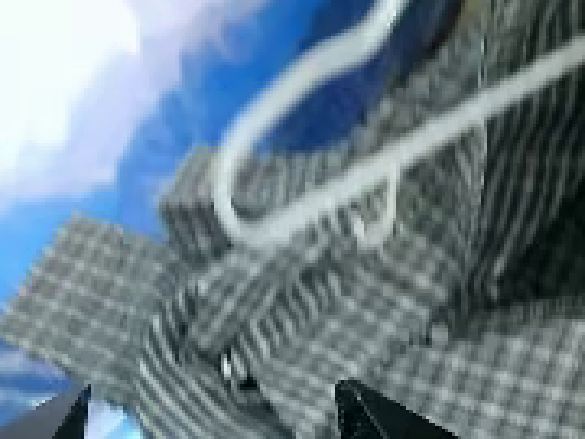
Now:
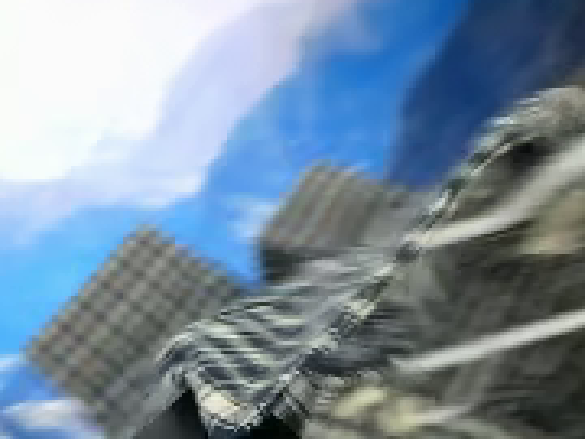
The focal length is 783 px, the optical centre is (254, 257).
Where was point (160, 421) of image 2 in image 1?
on the gripper
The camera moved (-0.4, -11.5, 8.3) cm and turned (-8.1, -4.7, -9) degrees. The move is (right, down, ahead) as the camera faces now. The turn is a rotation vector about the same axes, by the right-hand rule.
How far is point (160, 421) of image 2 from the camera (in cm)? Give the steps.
Match in image 1: it moves with the camera, so can't triangulate
Estimated depth ~ 13.2 cm
